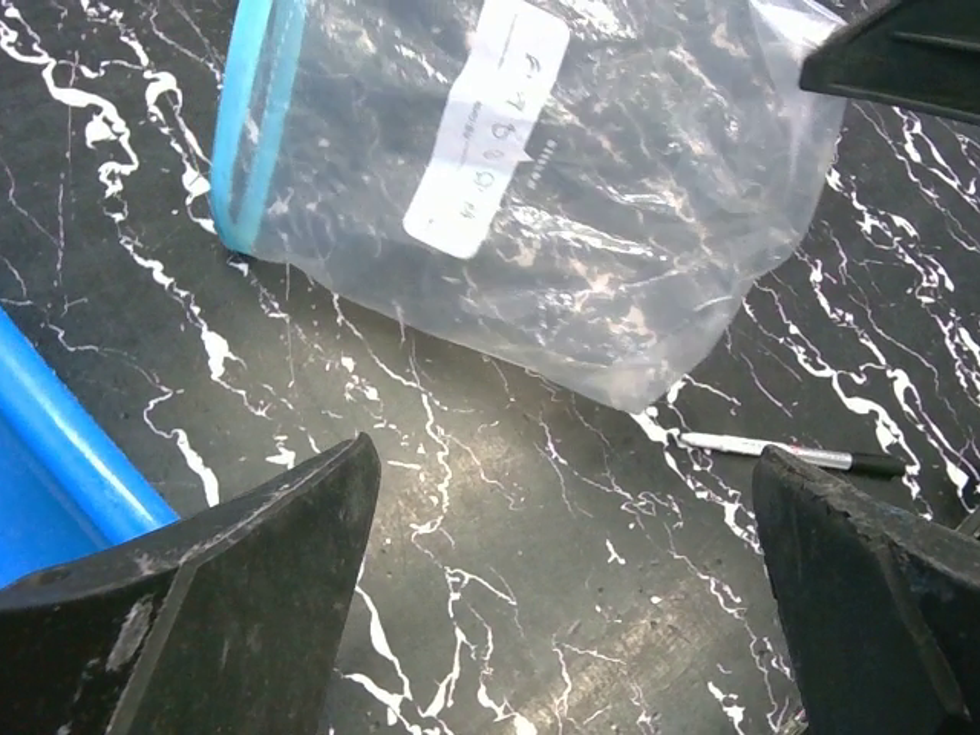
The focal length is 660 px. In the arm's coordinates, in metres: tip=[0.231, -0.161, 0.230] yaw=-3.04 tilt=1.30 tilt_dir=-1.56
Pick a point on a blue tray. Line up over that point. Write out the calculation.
Blue tray: at (43, 512)
Going straight down, the gripper lands at: (434, 571)
Gap right in the image ≈ -0.181 m
Gap up in the image ≈ 0.018 m
Image right, in the arm's axes = (cos(yaw), sin(yaw)) = (cos(-3.04), sin(-3.04)) = (-0.995, -0.101)
Image up, in the arm's axes = (-sin(yaw), cos(yaw)) = (0.101, -0.995)
Move = gap right × image right + gap up × image up = -0.181 × (-0.995, -0.101) + 0.018 × (0.101, -0.995) = (0.182, 0.000) m
New position = tip + move = (0.231, -0.161) + (0.182, 0.000) = (0.413, -0.161) m
Distance to move = √(0.182² + 0.000²) = 0.182 m
Lined up to begin with (within 0.02 m)? 0.182 ≥ 0.02, so no
